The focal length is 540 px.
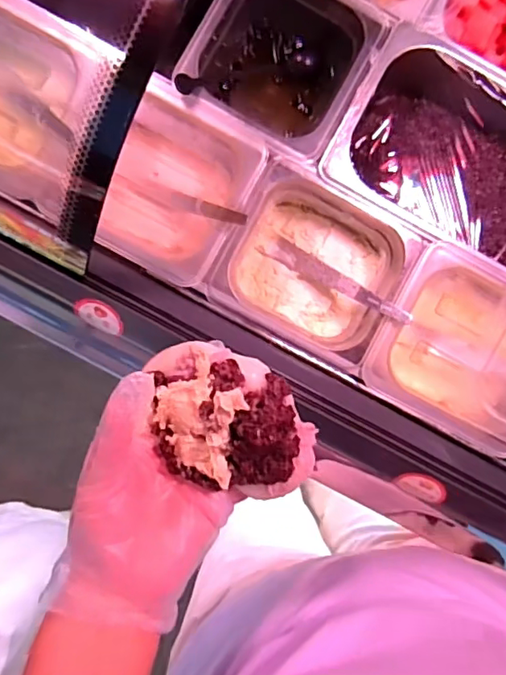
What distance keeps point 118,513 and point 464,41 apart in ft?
1.809

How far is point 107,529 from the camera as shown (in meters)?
0.320

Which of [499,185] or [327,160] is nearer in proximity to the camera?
[327,160]

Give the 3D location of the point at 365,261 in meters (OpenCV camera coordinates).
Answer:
(0.121, -0.084, 0.578)

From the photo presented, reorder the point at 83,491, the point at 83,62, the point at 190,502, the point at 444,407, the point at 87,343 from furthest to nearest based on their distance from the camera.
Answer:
1. the point at 87,343
2. the point at 444,407
3. the point at 83,62
4. the point at 190,502
5. the point at 83,491

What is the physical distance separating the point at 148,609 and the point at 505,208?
50.2 centimetres

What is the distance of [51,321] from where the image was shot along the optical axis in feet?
1.974

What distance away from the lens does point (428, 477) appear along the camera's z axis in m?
0.518

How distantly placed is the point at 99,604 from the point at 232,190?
0.362m

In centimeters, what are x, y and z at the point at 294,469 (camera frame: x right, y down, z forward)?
(2.6, 8.1, 34.5)

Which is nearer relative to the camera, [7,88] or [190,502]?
[190,502]

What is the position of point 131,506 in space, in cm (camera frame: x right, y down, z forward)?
(-7.2, 9.9, 33.2)

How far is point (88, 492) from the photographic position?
31.6 centimetres

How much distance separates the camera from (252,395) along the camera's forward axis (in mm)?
336

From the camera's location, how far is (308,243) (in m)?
0.581

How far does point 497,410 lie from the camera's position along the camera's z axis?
0.539 m

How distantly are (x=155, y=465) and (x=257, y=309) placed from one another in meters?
0.211

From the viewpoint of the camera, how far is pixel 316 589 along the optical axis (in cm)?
45.1

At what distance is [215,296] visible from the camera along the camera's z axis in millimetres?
517

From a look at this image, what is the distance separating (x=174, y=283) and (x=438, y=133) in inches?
12.70

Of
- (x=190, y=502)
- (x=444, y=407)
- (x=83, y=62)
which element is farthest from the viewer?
(x=444, y=407)

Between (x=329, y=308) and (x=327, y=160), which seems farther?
(x=329, y=308)

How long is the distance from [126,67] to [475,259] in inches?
14.10
